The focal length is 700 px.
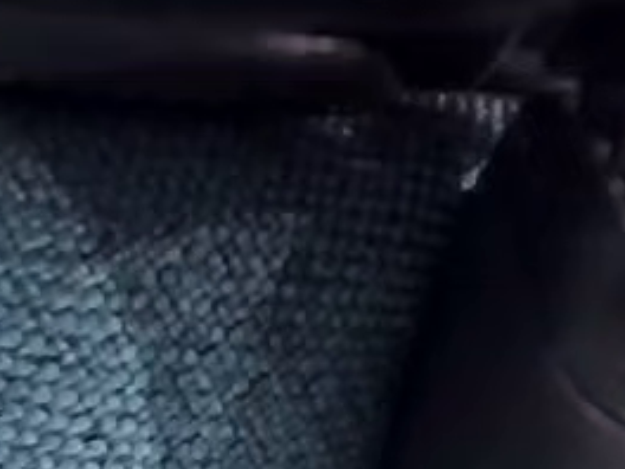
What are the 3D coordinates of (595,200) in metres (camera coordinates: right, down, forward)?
(0.019, -0.002, 0.048)

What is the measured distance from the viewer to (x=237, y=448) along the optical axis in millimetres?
58

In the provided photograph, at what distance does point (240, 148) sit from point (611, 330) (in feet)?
0.100

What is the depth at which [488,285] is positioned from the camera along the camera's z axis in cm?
5.3

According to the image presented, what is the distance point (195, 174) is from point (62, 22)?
0.014m

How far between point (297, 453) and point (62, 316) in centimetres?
2.3

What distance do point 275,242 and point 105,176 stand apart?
14mm

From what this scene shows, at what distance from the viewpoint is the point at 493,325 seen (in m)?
0.052

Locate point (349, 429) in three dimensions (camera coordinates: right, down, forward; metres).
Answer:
(0.003, 0.017, 0.060)

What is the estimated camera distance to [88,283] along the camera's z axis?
55 mm

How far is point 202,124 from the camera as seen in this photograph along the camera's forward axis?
2.22 inches

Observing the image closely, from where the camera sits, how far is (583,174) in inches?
1.95

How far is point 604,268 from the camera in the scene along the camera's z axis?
0.047m

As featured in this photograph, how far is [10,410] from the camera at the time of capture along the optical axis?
0.055 metres

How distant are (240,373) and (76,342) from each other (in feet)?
0.043

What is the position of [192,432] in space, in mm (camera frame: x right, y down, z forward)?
(-10, 16, 57)

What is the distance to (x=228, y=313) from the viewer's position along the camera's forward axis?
0.187 feet
